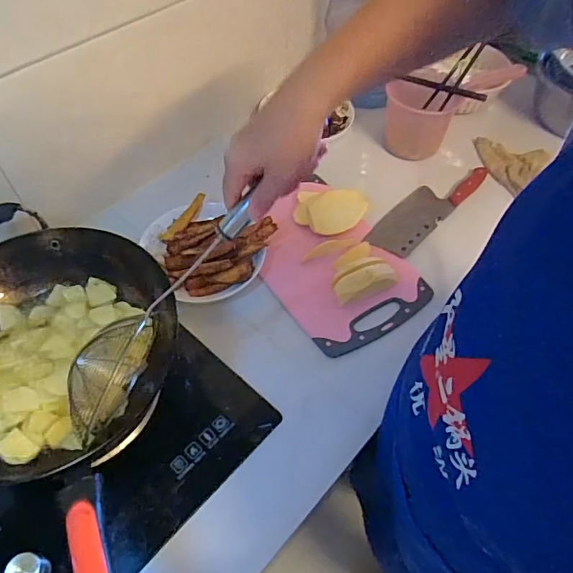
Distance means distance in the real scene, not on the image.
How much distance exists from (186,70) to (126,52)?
0.129 meters

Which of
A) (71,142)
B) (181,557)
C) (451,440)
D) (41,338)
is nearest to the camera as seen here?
(451,440)

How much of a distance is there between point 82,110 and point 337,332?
51.2cm

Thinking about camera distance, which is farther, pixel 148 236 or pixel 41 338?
pixel 148 236

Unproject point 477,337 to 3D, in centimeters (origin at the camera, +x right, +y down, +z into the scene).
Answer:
(13.4, 3.6, 32.9)

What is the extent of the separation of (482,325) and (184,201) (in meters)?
0.670

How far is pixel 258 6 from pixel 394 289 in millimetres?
583

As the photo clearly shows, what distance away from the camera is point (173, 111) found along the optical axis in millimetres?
845

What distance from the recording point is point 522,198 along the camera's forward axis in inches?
12.68

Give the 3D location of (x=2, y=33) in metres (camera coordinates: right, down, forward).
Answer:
(-0.343, -0.305, 0.565)

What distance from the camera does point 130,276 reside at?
0.625m

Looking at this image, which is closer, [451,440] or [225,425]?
[451,440]

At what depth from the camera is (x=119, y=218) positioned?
833 millimetres

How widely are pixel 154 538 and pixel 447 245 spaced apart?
0.619m

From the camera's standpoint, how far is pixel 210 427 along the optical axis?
61.9 centimetres

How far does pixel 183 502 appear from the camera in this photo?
0.561m

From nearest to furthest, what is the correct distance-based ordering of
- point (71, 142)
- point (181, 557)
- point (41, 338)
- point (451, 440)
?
point (451, 440)
point (181, 557)
point (41, 338)
point (71, 142)

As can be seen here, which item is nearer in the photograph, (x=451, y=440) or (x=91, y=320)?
(x=451, y=440)

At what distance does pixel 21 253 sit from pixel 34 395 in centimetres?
20.8

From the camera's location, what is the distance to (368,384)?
0.656 meters

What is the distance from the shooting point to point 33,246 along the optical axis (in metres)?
0.626

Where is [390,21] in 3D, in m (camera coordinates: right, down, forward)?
(0.079, -0.201, 0.356)

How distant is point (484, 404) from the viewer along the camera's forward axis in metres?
0.317
